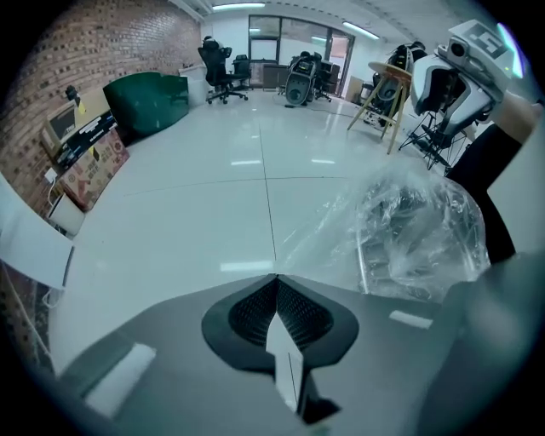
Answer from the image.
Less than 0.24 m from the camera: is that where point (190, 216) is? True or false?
False
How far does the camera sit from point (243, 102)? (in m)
1.614
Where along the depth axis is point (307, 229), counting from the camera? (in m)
0.435
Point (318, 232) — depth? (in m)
0.430
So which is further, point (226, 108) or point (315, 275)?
point (226, 108)
